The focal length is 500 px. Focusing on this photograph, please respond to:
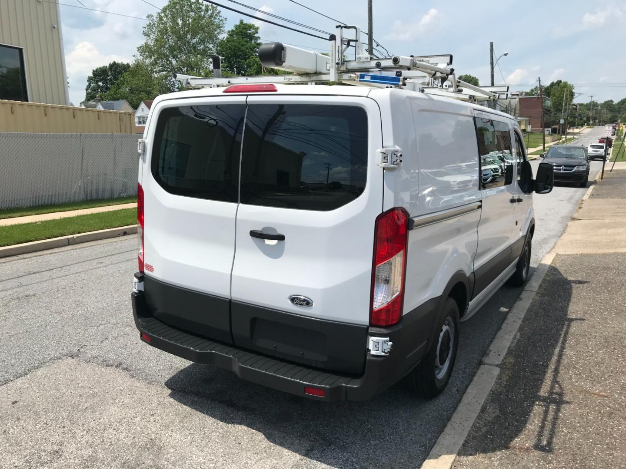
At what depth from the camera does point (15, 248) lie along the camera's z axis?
325 inches

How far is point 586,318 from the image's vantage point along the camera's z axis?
17.5 feet

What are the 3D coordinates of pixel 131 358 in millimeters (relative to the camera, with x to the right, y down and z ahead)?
(-1552, 1068, 4246)

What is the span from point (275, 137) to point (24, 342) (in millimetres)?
3249

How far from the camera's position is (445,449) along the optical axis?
3055 millimetres

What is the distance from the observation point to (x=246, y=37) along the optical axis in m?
66.2

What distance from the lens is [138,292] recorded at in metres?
3.74

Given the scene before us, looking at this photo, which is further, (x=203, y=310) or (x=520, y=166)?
(x=520, y=166)

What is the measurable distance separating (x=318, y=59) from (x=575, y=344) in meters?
3.52

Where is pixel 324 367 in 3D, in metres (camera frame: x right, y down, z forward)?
(0.07, 0.79, 2.94)

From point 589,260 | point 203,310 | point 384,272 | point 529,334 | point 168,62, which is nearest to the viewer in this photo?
point 384,272

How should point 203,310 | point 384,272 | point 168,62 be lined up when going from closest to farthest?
point 384,272, point 203,310, point 168,62

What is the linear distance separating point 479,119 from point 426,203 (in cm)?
157

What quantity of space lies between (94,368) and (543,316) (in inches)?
179

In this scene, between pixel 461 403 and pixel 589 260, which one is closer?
pixel 461 403

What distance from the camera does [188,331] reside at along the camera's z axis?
138 inches

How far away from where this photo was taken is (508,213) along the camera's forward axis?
5117 millimetres

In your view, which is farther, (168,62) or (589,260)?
(168,62)

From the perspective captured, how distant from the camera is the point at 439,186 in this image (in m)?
3.23

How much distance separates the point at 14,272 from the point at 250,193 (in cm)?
560

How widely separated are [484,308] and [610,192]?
1469 centimetres

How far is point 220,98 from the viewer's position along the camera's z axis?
3.27 m

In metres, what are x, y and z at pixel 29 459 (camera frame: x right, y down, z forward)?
(-1.66, 1.32, 2.90)
